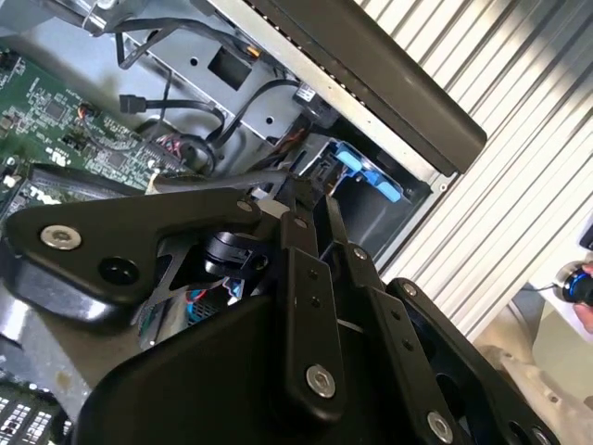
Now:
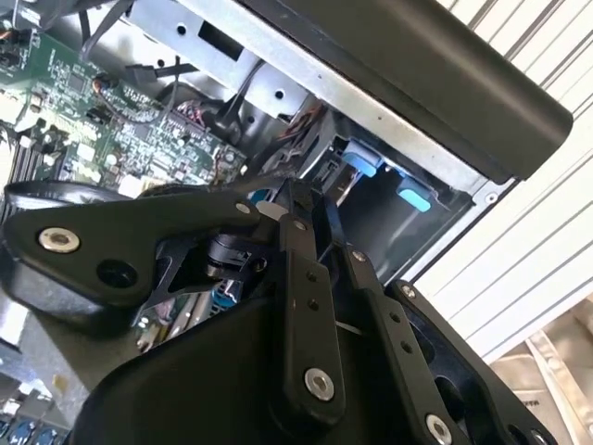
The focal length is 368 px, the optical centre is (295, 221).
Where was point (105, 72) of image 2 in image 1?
[88, 103]
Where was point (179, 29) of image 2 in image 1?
[191, 61]
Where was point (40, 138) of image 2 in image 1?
[2, 160]
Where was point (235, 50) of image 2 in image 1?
[237, 81]
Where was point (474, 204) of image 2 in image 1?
[432, 192]
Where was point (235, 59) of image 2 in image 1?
[236, 89]
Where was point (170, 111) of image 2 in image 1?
[148, 142]
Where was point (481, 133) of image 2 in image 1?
[435, 136]
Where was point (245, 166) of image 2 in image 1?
hidden
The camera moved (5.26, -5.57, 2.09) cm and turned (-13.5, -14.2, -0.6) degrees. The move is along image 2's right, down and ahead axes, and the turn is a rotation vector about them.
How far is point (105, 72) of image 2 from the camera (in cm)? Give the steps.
Same point in image 1: (88, 103)
Lens distortion: small
With the camera's turn undone = (88, 103) rotated by (13.5, 14.2, 0.6) degrees = (182, 14)
Shift in x = 182 − 105 = 77 px
Pixels from centre = 182 − 295 = -113 px
Depth = (focal length × move right − pixels from centre × move ahead) / shift = (368 × 5.26 − (-113) × 2.09) / 77 = (1935.68 − (-236.17)) / 77 = 2171.85 / 77 = 28.2 cm
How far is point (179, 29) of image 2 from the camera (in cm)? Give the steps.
Same point in image 1: (191, 61)
Lens distortion: small
With the camera's turn undone = (191, 61) rotated by (13.5, 14.2, 0.6) degrees = (280, -48)
Shift in x = 280 − 179 = 101 px
Pixels from centre = 280 − 295 = -15 px
Depth = (focal length × move right − pixels from centre × move ahead) / shift = (368 × 5.26 − (-15) × 2.09) / 101 = (1935.68 − (-31.35)) / 101 = 1967.03 / 101 = 19.5 cm
